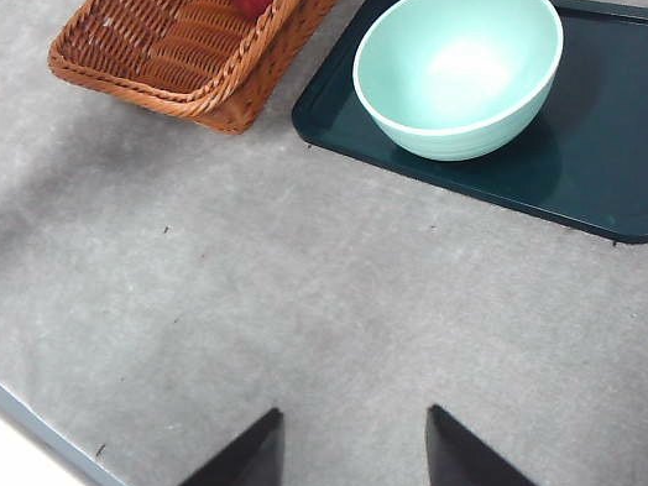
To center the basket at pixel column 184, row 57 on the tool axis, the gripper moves 141 mm left and 85 mm up.
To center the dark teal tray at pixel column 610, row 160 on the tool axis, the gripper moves 151 mm right and 25 mm up.
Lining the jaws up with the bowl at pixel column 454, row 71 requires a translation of 69 mm right and 74 mm up.
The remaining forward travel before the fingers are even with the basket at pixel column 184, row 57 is 408 mm.
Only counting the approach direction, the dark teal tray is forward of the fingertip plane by 230 mm.
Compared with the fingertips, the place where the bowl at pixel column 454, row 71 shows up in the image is higher.
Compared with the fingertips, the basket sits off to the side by 141 mm left.
